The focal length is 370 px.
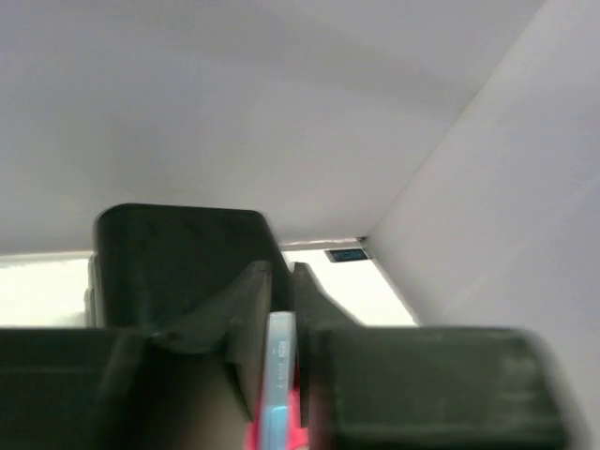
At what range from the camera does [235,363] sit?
2.89 inches

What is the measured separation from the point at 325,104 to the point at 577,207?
402 millimetres

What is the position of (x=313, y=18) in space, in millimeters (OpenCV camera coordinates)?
(24, -244, 424)

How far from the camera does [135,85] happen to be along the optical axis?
0.397 meters

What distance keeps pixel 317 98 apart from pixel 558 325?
0.502 m

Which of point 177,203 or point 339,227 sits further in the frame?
point 339,227

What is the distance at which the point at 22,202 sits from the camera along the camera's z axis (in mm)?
441

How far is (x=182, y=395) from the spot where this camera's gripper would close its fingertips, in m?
0.099

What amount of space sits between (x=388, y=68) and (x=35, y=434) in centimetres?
58.0

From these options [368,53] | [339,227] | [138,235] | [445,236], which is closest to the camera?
[138,235]

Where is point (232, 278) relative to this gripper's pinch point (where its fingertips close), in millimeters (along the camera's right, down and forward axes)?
(-53, 31, 202)

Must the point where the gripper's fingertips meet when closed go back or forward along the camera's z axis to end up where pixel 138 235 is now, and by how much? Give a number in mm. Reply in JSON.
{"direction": "forward", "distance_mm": 193}

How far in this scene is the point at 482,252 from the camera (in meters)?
0.655

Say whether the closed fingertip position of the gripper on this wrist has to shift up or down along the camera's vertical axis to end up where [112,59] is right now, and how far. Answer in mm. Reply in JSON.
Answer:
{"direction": "up", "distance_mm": 187}

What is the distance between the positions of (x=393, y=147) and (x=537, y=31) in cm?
27.8

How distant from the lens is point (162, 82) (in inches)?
16.03

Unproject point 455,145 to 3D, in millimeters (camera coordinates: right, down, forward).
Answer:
(306, -156, 692)

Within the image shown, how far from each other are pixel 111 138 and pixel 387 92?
396mm

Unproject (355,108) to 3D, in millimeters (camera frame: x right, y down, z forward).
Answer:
(96, -183, 559)

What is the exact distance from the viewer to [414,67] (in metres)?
0.549

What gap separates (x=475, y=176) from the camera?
2.168 feet

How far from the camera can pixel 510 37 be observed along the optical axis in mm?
588

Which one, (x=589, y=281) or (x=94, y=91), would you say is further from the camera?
(x=589, y=281)

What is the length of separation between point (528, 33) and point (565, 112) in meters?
0.149

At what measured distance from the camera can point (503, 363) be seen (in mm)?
32

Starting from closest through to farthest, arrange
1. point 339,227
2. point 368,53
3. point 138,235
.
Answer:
point 138,235 → point 368,53 → point 339,227

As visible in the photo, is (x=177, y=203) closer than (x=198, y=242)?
No
